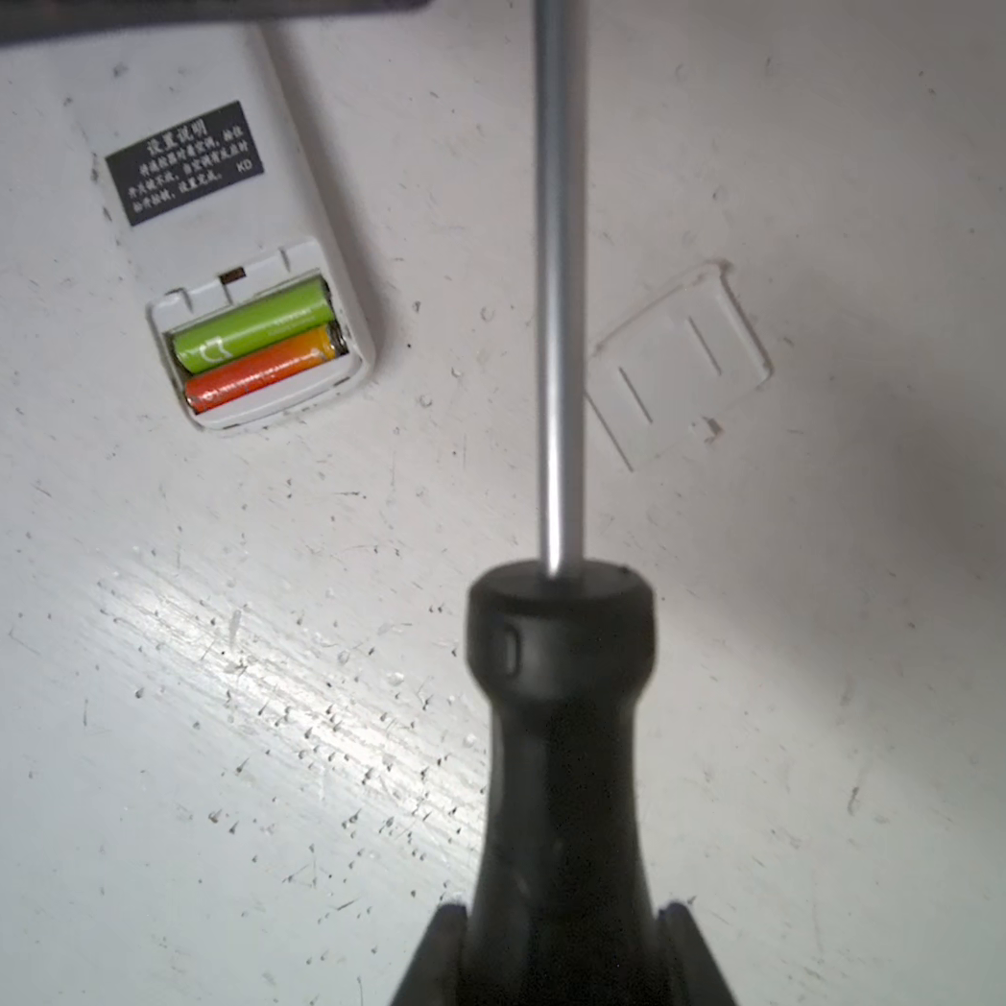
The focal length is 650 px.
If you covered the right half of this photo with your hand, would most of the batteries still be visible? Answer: Yes
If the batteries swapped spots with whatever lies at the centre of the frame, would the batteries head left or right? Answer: Right
